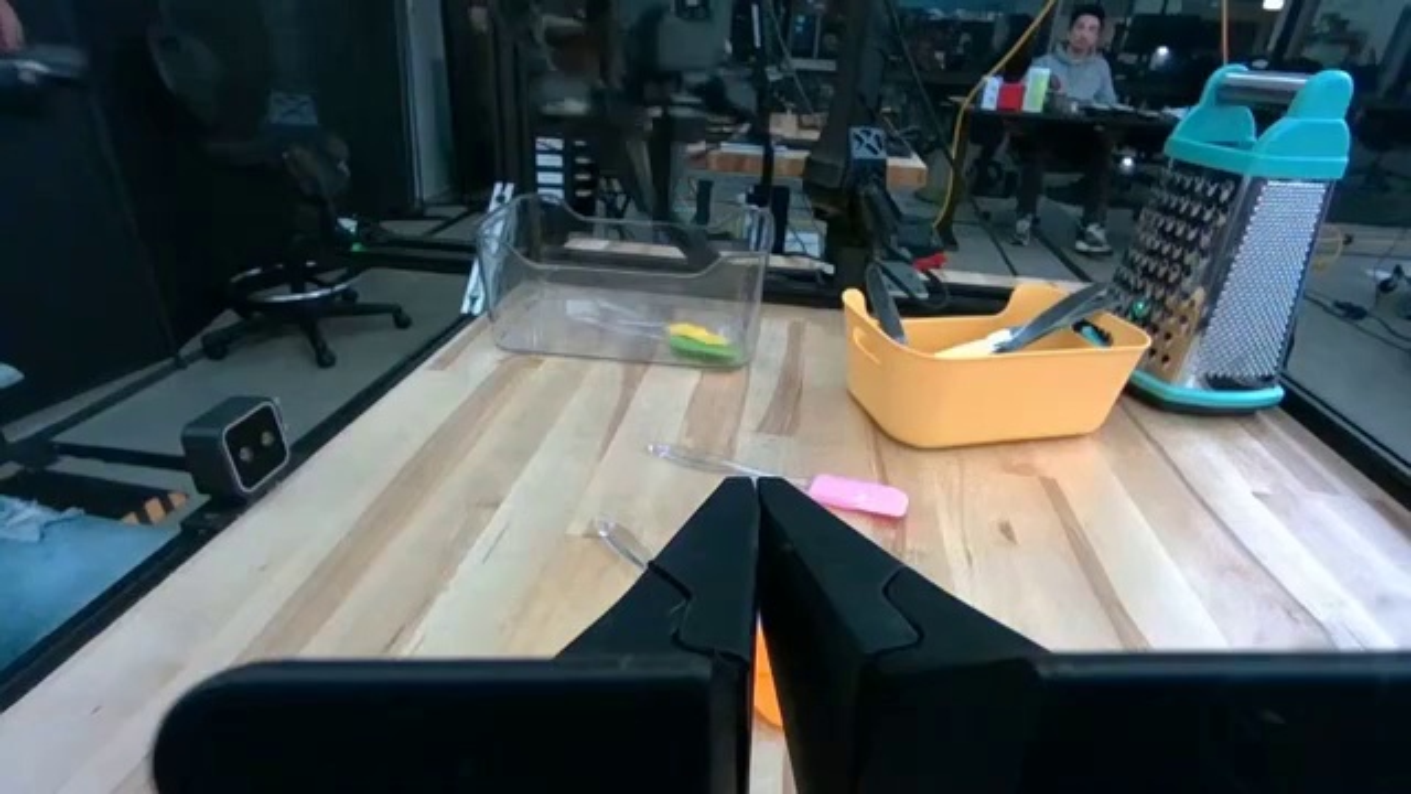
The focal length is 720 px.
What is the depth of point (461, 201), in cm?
421.8
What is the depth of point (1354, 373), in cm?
281.4
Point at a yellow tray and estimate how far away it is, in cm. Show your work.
Pixel: (1037, 393)
Opposite edges: (847, 369), (1136, 362)
Apparent span = √((1136 − 847)² + (369 − 362)²) = 289 px
Actual span ≈ 19.8 cm
Depth = focal length × actual span ÷ apparent span = 720 × 19.8 ÷ 289 = 49.3 cm
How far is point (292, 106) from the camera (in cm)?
258.4
